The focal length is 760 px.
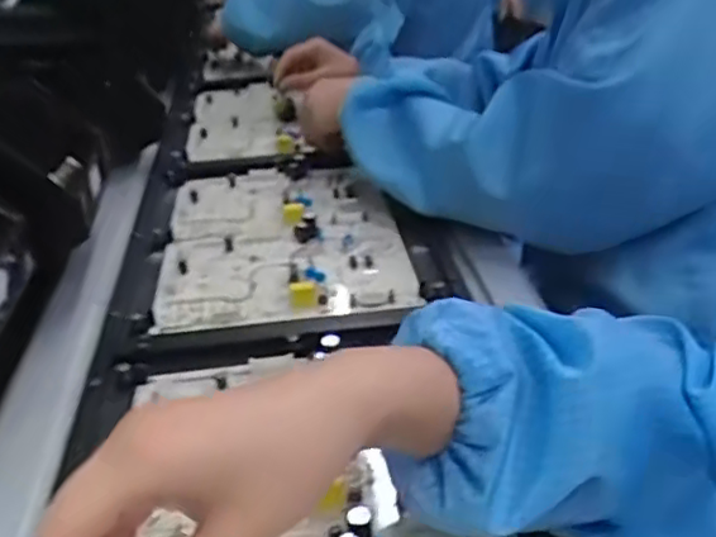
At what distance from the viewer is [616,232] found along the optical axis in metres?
0.620

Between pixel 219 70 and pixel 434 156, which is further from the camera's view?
pixel 219 70

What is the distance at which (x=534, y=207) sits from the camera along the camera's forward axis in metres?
0.596

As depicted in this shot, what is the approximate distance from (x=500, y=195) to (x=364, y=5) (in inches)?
20.65

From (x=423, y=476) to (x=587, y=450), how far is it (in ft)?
0.249

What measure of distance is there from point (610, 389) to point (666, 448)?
47mm

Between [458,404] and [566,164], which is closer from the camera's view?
[458,404]

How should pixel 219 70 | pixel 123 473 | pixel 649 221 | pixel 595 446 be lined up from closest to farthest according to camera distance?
pixel 123 473 < pixel 595 446 < pixel 649 221 < pixel 219 70

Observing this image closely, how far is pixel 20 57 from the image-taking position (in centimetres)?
84.3

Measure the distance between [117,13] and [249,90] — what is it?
1.007 feet

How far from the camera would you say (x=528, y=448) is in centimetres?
31.5

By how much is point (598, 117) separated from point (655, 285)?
174 millimetres

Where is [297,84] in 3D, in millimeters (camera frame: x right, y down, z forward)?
(-75, -228, 939)

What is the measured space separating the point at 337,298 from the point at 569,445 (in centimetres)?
27.8

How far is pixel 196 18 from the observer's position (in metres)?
1.222

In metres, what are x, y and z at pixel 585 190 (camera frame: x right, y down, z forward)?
(0.173, -0.059, 0.577)

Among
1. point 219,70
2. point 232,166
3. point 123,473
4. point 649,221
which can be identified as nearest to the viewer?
point 123,473

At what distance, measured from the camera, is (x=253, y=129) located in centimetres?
90.7

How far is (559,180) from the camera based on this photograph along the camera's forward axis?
0.566 metres

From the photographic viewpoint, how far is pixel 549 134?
1.731ft

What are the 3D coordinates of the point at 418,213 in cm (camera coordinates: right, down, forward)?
(5.1, -4.7, 64.8)

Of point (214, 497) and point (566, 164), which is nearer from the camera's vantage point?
point (214, 497)

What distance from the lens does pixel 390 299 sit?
1.804 ft
